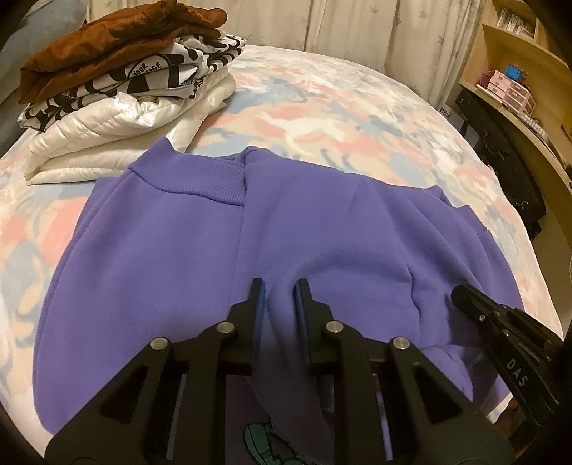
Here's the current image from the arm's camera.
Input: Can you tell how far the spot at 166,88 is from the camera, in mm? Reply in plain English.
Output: The spot at 166,88 appears at a camera distance of 196 millimeters.
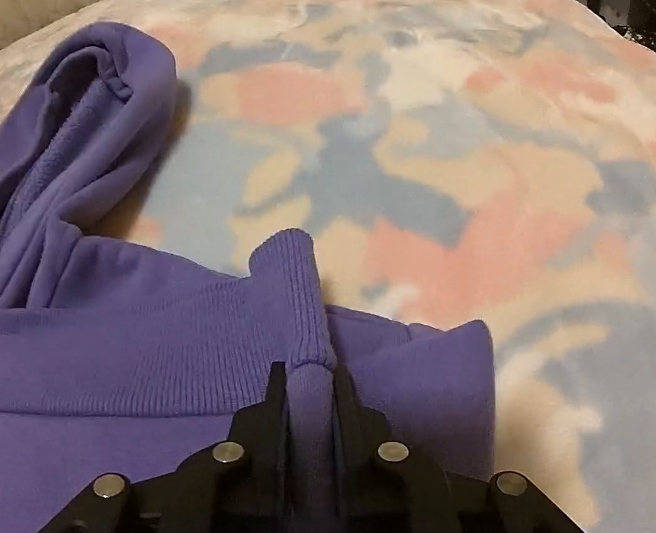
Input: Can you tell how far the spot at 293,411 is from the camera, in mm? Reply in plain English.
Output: The spot at 293,411 appears at a camera distance of 99 millimeters.
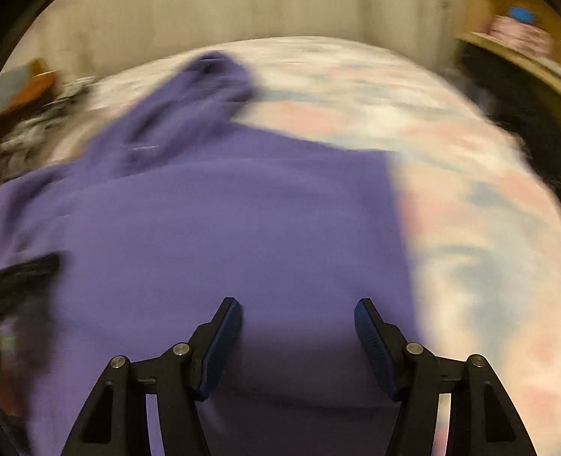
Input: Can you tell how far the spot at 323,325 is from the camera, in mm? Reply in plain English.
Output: The spot at 323,325 appears at a camera distance of 124 millimeters.
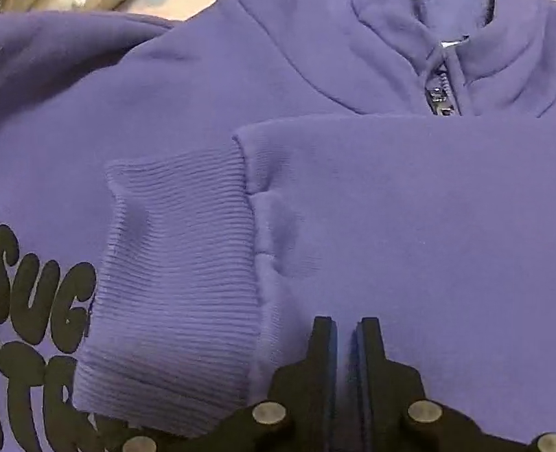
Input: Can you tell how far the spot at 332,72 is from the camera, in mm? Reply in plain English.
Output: The spot at 332,72 appears at a camera distance of 198 millimeters.
